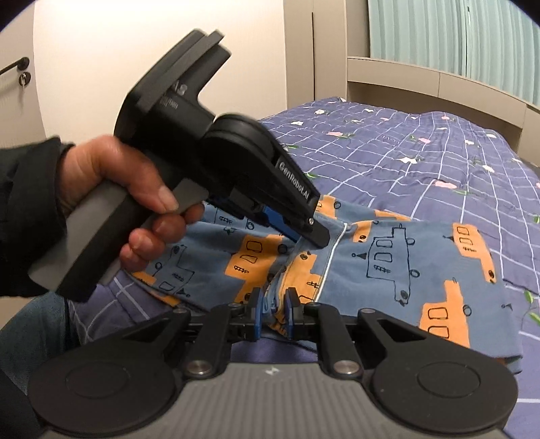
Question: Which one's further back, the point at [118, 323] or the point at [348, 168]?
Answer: point at [348, 168]

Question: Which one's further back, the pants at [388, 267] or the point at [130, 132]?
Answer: pants at [388, 267]

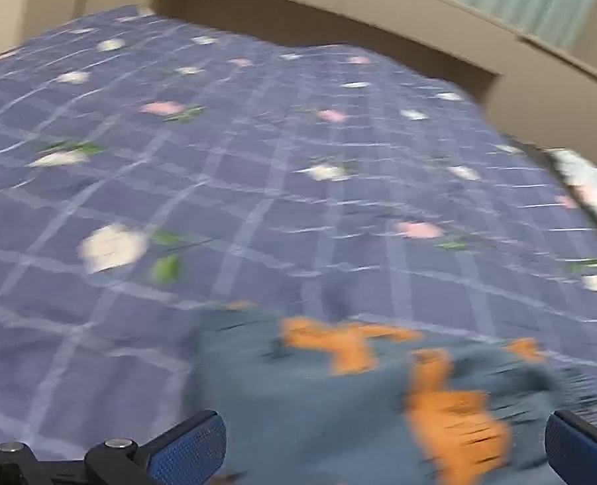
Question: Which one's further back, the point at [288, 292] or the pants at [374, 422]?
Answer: point at [288, 292]

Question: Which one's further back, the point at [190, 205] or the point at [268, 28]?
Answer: point at [268, 28]

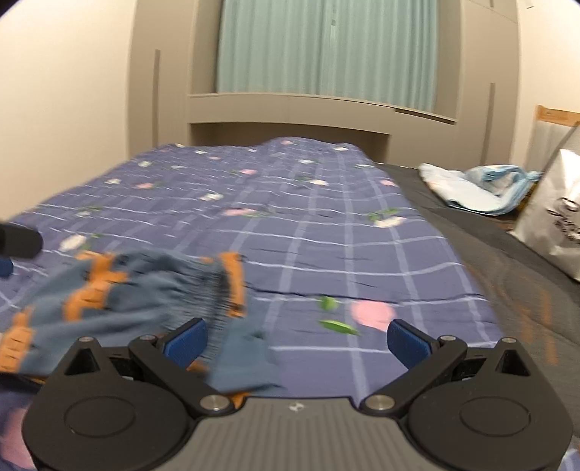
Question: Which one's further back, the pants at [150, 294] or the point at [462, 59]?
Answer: point at [462, 59]

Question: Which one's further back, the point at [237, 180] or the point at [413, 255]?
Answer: point at [237, 180]

